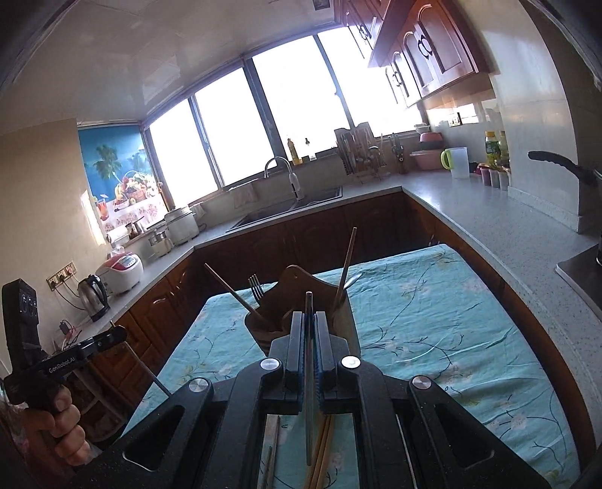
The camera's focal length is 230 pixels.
The range from the camera to the fork @ <256, 288> is 36 centimetres.
Measured from the camera, the closer of the point at <479, 114> and the point at <316, 66> is the point at <479, 114>.
Measured from the camera, the point at <333, 240> is 135 centimetres away.
The distance from the camera to the point at <162, 231> is 168 centimetres.
Seen from the camera, the point at <344, 175> lies at a depth of 166 centimetres.
The z-distance from the camera to the point at <399, 252> is 130 centimetres.
